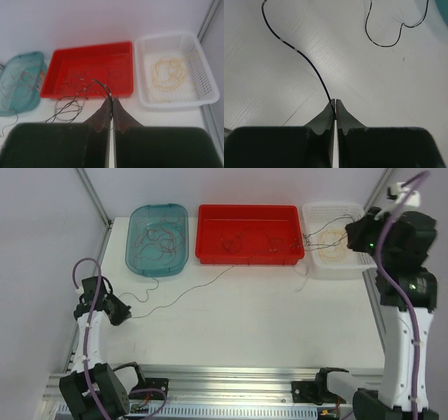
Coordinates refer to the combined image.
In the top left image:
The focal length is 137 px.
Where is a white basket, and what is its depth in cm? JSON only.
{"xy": [201, 75], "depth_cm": 54.5}
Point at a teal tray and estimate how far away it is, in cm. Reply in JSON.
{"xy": [24, 56], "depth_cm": 79.7}
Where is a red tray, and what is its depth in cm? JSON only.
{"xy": [94, 49], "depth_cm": 72.6}
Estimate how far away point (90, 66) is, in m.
0.747
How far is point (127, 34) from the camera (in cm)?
66.2
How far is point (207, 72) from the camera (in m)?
0.516
